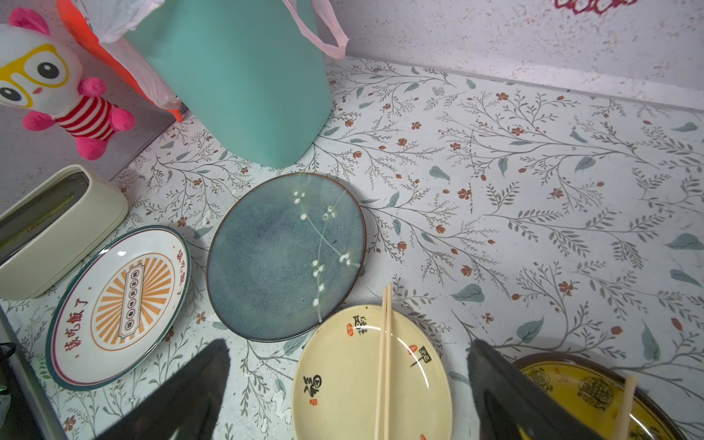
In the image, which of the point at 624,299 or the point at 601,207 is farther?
the point at 601,207

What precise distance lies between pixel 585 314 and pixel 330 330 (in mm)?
262

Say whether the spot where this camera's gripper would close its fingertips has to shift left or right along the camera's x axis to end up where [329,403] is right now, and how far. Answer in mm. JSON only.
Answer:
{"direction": "left", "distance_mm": 21}

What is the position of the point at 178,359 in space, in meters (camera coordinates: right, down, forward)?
(-0.209, 0.165, 0.301)

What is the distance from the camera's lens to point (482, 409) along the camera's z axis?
8.7 cm

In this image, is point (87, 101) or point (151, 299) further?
point (87, 101)

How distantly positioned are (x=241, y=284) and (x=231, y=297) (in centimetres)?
1.9

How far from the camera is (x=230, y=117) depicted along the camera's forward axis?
1.090 feet

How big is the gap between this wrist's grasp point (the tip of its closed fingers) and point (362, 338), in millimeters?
192

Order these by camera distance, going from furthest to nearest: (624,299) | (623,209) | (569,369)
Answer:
(623,209)
(624,299)
(569,369)

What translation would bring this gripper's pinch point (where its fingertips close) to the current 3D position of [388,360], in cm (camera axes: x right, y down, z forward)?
(3.8, 8.4, 14.9)

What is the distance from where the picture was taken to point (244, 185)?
421mm

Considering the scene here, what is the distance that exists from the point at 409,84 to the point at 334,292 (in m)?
0.387

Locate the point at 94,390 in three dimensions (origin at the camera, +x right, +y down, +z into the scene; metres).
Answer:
(-0.313, 0.201, 0.302)

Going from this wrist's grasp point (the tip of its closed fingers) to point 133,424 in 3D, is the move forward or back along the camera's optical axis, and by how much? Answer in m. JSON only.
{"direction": "back", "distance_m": 0.036}

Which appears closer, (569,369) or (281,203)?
(569,369)

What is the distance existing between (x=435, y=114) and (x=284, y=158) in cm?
26.4

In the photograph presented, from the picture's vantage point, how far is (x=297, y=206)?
0.365m

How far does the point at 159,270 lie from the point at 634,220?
2.028 ft

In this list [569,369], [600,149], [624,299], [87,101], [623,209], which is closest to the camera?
[569,369]

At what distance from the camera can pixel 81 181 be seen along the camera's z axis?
0.415 metres

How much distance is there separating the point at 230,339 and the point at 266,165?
9.98 inches

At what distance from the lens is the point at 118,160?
1.670 feet

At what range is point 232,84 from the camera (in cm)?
28.7

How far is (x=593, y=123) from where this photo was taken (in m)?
0.354

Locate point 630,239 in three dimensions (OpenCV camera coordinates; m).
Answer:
(0.315, 0.025, 0.274)

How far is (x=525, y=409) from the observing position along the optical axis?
0.219 feet
